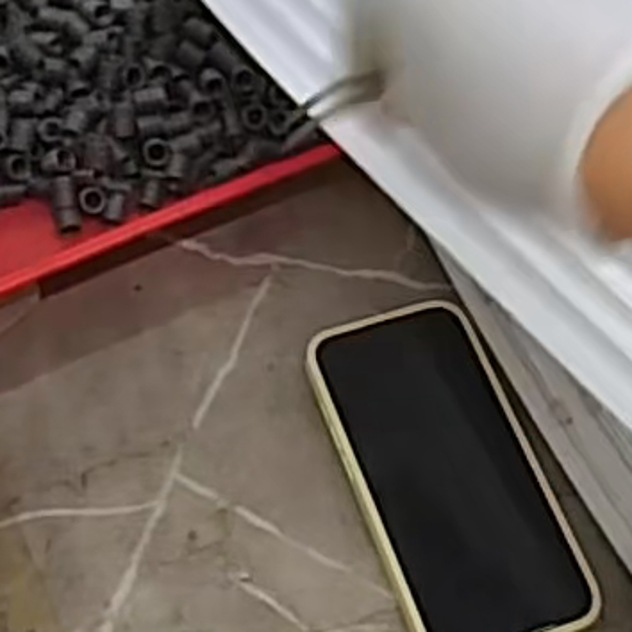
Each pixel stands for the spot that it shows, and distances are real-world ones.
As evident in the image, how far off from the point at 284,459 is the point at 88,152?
167 mm

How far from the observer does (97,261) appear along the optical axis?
1.698 ft

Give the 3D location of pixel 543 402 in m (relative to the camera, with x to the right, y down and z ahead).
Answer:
(0.093, 0.036, 0.483)

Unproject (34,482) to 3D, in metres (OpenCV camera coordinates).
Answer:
(-0.120, 0.071, 0.465)

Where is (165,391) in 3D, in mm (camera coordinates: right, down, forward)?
(-67, 33, 488)

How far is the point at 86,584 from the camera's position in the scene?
44.9 centimetres

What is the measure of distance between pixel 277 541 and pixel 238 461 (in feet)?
0.126

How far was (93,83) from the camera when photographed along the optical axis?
515 mm

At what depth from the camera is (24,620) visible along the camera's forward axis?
0.438m

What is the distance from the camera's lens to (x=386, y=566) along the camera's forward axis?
461mm

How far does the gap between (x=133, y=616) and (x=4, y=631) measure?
2.02 inches

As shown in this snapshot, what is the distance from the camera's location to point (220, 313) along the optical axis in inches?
20.20

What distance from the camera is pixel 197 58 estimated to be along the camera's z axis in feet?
1.745

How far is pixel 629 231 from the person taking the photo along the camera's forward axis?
0.260 meters

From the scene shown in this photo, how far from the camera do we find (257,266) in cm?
52.3
